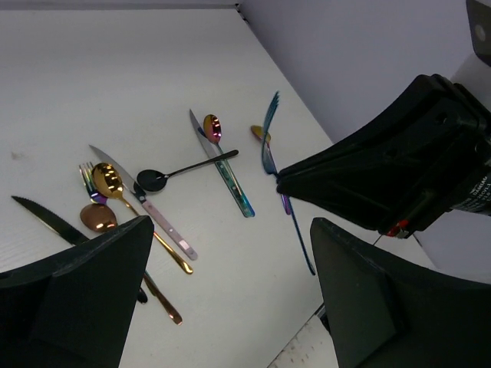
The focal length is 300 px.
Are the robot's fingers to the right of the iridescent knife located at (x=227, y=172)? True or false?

true

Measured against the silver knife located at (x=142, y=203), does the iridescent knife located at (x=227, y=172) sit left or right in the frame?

right

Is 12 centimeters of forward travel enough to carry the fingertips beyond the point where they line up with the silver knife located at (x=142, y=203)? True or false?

false

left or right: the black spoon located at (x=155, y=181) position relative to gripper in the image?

left

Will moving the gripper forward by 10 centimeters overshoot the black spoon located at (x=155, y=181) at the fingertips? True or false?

false

